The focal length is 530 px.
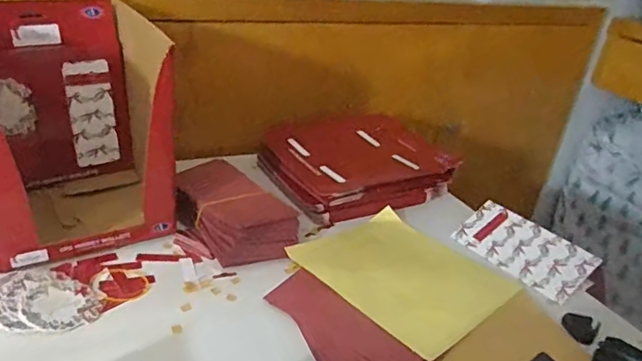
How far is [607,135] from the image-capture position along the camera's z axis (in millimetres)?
1433

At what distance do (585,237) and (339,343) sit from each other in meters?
1.163

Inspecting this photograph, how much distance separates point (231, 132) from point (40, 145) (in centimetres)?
32.5

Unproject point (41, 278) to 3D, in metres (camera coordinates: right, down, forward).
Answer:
(-0.297, 0.105, 0.554)

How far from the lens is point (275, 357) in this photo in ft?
1.731

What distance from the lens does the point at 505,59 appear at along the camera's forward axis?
1412 mm

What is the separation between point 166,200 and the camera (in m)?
0.642

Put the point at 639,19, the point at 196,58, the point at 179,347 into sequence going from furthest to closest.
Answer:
the point at 639,19 → the point at 196,58 → the point at 179,347

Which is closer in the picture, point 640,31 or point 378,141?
point 378,141

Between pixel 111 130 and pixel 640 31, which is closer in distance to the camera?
pixel 111 130

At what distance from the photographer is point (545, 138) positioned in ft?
4.906

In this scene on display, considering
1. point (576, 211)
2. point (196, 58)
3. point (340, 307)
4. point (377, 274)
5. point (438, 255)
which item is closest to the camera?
point (340, 307)

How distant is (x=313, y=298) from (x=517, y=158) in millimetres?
1105

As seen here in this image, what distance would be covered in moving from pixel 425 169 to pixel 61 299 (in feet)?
1.760

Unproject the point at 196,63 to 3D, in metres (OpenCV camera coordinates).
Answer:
(-0.201, -0.188, 0.860)

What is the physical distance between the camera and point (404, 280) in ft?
2.146

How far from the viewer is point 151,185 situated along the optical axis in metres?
0.622

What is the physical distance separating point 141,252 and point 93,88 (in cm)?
24.1

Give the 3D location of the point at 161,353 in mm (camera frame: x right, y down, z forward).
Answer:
(-157, 170, 511)

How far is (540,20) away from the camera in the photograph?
1316mm

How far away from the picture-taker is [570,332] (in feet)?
2.051

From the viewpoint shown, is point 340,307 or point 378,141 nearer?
point 340,307

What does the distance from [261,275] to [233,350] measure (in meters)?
0.115
